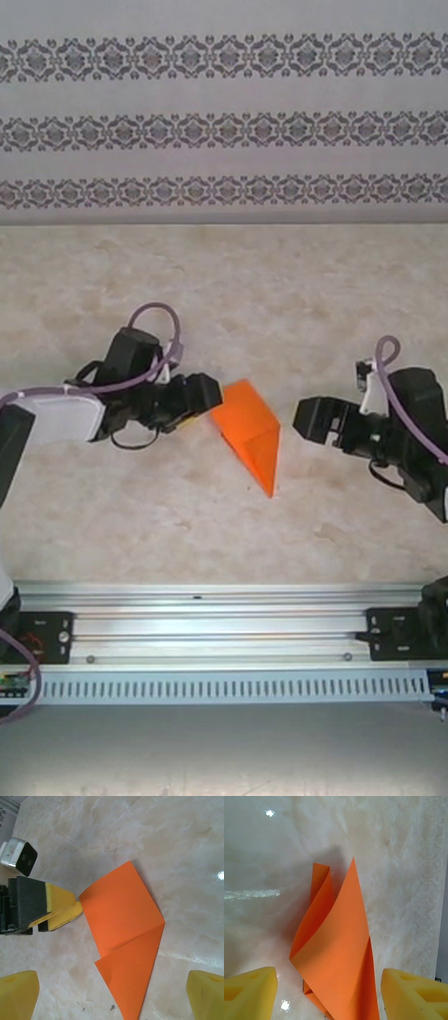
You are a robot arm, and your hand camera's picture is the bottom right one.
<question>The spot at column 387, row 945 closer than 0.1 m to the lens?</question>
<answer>no</answer>
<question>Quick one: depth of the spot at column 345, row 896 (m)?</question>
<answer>about 0.123 m</answer>
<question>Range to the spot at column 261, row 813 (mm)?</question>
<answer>about 96 mm</answer>
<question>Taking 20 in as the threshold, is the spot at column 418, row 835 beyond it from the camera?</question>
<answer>no</answer>
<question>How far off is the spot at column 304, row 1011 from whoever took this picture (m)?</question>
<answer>about 0.137 m</answer>
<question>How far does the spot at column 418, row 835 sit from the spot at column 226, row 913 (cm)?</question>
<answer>about 30.7 cm</answer>
